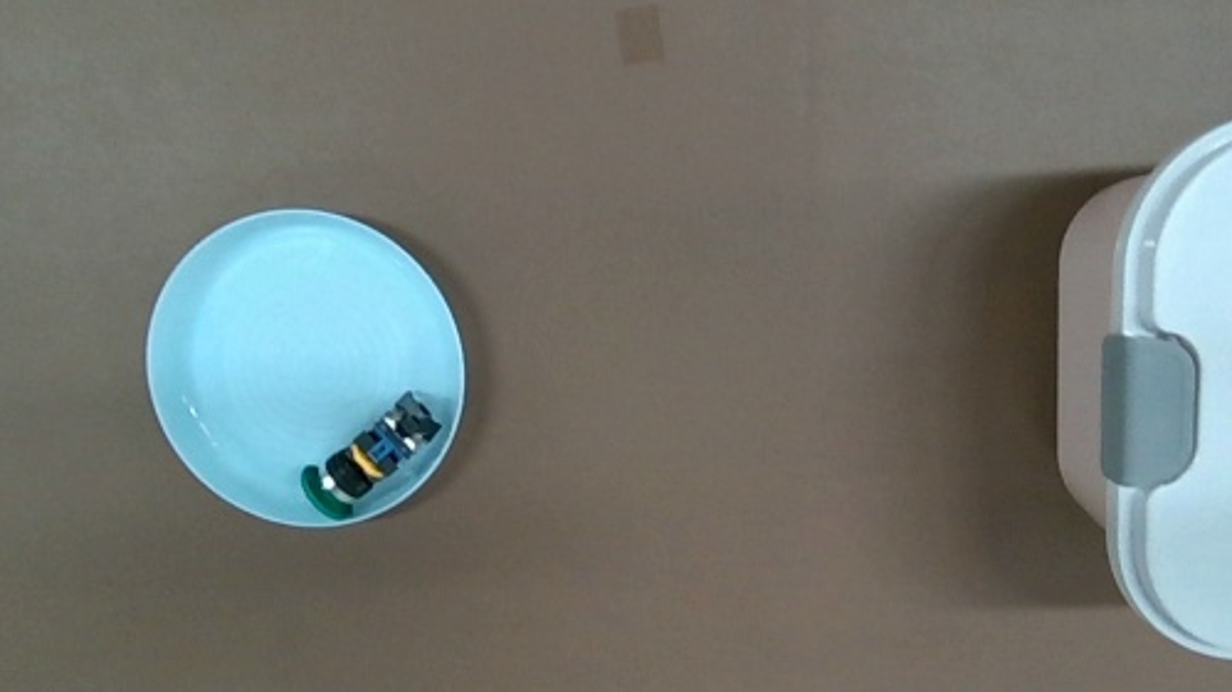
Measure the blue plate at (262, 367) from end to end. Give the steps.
Actual size ~ 18.8 cm
Endpoints: (146, 369), (465, 369)
Size in the image = 465 - 146 = 319 px
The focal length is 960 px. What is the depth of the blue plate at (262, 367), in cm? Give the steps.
Distance = focal length * actual size / size in the image = 960 * 18.8 / 319 = 56.6 cm
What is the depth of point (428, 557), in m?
0.580
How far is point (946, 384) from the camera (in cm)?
55.2
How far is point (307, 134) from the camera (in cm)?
54.0
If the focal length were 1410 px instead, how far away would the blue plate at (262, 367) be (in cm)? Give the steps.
Distance = focal length * actual size / size in the image = 1410 * 18.8 / 319 = 83.1 cm
